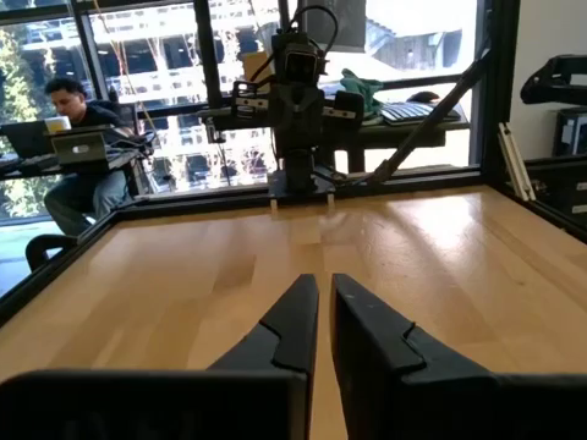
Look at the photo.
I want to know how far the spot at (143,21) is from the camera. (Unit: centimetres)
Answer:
About 292.0 cm
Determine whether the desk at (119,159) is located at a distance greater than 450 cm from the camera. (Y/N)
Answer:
N
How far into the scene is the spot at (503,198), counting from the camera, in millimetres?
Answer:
About 688 mm
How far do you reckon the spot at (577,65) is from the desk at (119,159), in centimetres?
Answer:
About 189.4 cm
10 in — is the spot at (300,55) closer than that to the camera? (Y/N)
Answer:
N
